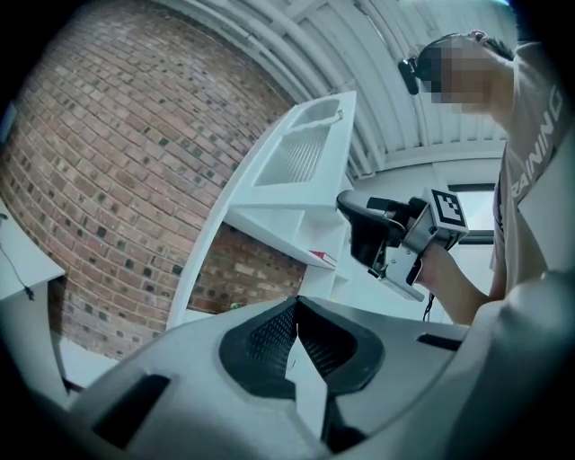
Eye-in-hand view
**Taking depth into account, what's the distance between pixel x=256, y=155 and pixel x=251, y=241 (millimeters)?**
458 millimeters

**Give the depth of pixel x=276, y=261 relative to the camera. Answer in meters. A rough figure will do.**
0.85 meters

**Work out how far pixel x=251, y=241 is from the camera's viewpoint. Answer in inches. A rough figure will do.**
29 inches

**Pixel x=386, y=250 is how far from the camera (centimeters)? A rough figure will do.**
16 centimeters

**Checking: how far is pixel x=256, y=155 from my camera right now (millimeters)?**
406 millimeters

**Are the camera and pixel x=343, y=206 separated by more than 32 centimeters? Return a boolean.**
false

